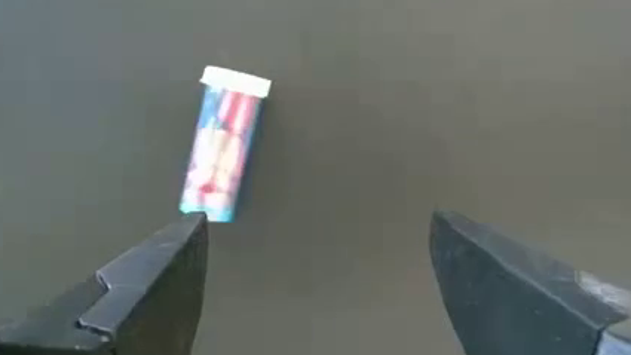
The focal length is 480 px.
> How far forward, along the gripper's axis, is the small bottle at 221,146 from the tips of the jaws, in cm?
9.8
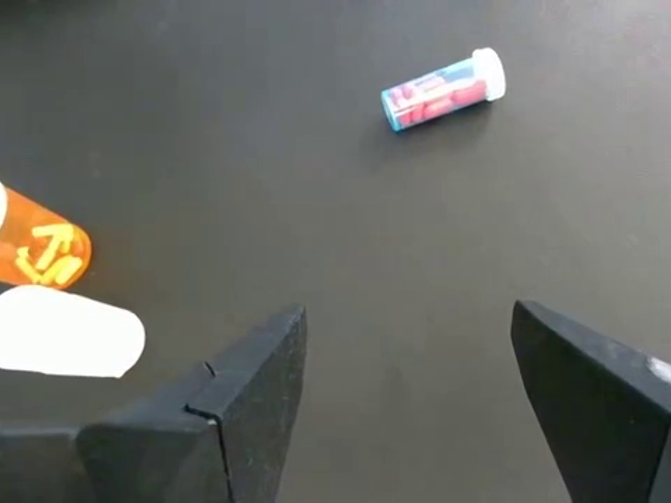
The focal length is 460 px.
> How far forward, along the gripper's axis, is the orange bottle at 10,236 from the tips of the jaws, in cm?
8.7
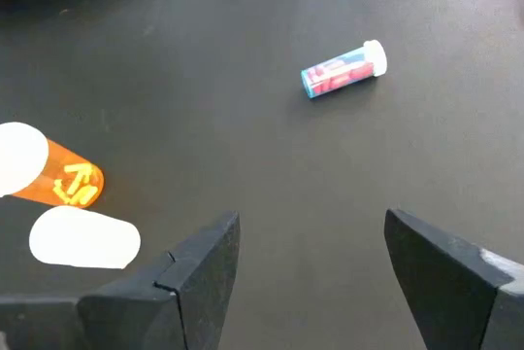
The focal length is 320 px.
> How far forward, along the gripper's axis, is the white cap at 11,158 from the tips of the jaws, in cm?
8.4
